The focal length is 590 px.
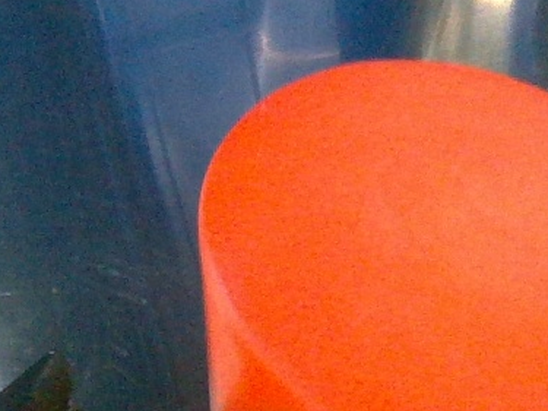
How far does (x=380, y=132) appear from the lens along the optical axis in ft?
0.206

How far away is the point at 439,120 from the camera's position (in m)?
0.064

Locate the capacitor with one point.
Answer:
(446, 303)

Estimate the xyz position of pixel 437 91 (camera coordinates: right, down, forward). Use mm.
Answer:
(18, -13, 67)

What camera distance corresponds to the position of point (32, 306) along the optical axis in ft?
0.497

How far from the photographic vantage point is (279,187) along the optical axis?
5.9 centimetres

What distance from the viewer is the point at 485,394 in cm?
5.1

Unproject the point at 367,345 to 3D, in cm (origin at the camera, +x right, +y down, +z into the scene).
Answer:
(0.8, 1.2, 5.2)

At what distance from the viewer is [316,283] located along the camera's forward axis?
0.177ft

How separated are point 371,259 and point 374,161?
0.036ft

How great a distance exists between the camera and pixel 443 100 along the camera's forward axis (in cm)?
6.6

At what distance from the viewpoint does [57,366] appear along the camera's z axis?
0.291ft

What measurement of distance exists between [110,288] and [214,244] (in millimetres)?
109
